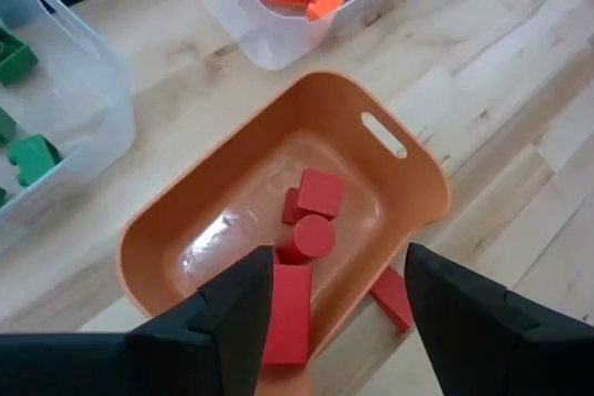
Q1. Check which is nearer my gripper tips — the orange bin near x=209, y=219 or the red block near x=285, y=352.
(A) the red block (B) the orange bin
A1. (A)

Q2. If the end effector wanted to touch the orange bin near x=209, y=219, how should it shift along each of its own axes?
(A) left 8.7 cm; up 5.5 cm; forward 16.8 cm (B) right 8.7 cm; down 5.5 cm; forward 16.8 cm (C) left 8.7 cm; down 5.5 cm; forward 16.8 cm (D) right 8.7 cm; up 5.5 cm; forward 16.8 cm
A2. (C)

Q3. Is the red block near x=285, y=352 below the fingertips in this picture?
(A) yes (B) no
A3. (A)

